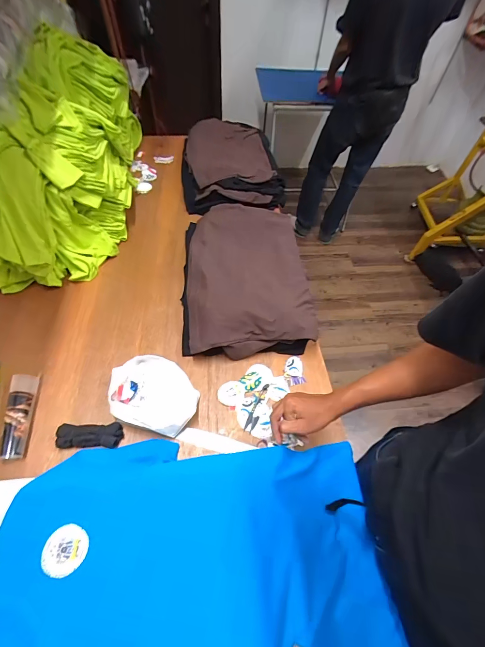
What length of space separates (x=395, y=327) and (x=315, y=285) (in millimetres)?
554

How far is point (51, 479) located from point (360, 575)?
1.894ft

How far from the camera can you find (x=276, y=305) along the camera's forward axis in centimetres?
76.4

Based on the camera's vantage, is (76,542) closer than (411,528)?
No

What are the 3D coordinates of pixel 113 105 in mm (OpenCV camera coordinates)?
(-450, -758, 1028)

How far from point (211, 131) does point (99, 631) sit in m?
1.449

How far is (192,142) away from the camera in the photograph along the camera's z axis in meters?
1.147

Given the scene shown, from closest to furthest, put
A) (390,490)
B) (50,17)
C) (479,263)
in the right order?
(390,490) < (50,17) < (479,263)

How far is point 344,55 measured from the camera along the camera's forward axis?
183.4 centimetres

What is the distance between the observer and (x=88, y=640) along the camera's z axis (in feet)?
1.386

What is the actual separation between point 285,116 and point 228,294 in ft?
5.485

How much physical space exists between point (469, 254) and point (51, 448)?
2.821 meters

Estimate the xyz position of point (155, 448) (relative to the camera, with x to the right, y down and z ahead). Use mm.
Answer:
(-181, 261, 618)

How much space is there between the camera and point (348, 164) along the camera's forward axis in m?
2.157

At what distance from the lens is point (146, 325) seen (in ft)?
2.606

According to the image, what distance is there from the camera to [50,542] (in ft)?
1.500

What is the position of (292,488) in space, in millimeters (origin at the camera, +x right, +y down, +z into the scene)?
(95, 315, 565)

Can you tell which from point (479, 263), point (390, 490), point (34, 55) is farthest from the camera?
point (479, 263)

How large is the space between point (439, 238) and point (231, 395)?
7.210 ft

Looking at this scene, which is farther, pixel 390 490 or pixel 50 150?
pixel 50 150

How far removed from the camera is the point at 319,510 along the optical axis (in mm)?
566

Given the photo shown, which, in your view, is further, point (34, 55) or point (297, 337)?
point (34, 55)

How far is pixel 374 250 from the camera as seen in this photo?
226.2 cm
